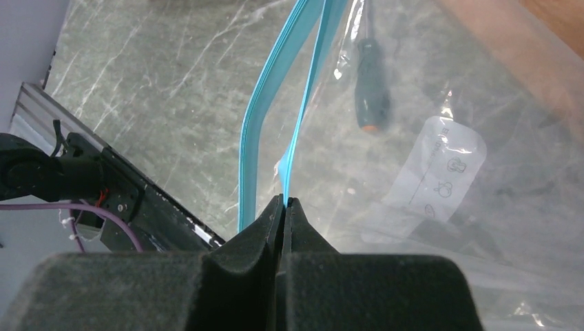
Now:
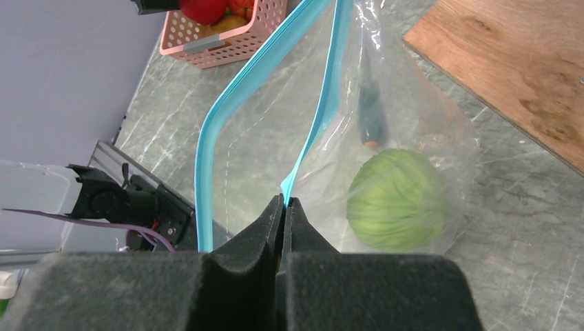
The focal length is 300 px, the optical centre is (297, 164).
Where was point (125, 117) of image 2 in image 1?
[55, 53]
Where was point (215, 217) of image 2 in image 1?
[173, 194]
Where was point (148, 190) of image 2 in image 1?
[90, 155]
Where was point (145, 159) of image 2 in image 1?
[85, 113]
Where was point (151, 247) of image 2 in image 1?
[101, 223]
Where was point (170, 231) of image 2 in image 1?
[120, 207]
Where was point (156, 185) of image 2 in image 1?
[101, 148]
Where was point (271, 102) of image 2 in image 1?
[241, 55]
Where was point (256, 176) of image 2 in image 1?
[222, 150]
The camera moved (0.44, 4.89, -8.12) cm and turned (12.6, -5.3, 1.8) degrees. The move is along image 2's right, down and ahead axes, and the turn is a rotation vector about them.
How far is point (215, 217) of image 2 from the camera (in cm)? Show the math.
Same point in image 1: (173, 194)
Lens distortion: small
Corrected for the turn = (173, 194) rotated by (-12.6, 5.3, -1.8) degrees = (201, 265)
Disparity in y = 265 - 217 = 48 px
Pixels from centre = 265 - 164 = 101 px
Depth = (focal length × move down - pixels from centre × move ahead) / disparity = (300 × 4.89 - 101 × (-8.12)) / 48 = (1467 - (-820.12)) / 48 = 2287.12 / 48 = 47.6 cm
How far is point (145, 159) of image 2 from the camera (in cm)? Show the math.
Same point in image 1: (85, 113)
Lens distortion: small
Corrected for the turn = (85, 113) rotated by (-12.6, 5.3, -1.8) degrees = (126, 186)
Disparity in y = 186 - 159 = 27 px
Pixels from centre = 186 - 164 = 22 px
Depth = (focal length × move down - pixels from centre × move ahead) / disparity = (300 × 4.89 - 22 × (-8.12)) / 27 = (1467 - (-178.64)) / 27 = 1645.64 / 27 = 60.9 cm
